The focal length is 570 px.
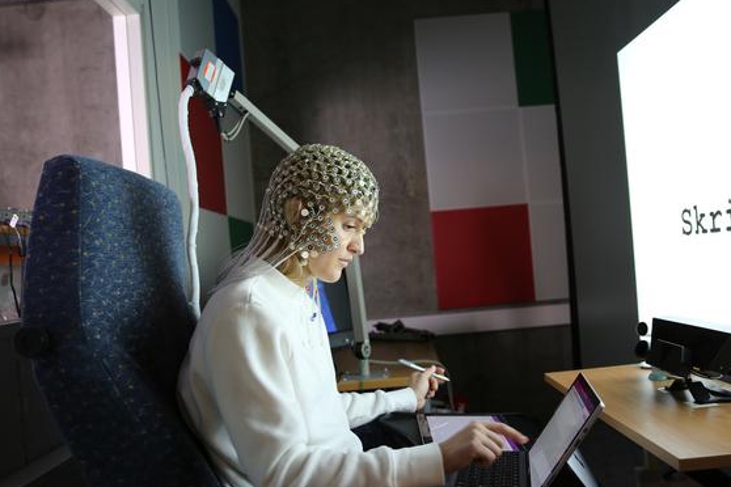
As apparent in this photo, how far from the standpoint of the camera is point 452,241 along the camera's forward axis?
12.6 feet

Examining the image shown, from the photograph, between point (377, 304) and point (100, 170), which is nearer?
point (100, 170)

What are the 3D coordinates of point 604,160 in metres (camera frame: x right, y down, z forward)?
(1.09, -0.38, 2.55)

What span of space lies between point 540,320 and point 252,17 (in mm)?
2869

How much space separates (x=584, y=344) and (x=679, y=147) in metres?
1.40

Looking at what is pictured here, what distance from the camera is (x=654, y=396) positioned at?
147 cm

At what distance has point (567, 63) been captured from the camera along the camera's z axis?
2886 mm

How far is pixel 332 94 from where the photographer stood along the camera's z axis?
3904 millimetres

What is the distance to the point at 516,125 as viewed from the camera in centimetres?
388

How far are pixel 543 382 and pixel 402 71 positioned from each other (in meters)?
2.37

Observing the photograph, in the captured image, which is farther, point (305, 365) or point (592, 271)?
point (592, 271)

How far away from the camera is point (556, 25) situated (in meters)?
3.01

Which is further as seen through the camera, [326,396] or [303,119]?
[303,119]

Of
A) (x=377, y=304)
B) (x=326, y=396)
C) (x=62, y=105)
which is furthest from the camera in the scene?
(x=377, y=304)

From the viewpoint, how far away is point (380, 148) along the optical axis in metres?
3.88

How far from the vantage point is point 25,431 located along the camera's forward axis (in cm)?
119

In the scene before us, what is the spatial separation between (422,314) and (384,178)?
37.7 inches

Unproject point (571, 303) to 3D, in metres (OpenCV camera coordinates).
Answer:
(1.15, 0.33, 3.11)

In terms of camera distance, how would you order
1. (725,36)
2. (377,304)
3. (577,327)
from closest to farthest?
(725,36) < (577,327) < (377,304)

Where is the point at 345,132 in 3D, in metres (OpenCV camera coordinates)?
(-0.14, -0.75, 3.89)

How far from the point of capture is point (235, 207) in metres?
3.48

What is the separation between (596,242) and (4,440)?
243 centimetres

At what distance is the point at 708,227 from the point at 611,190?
31.8 inches
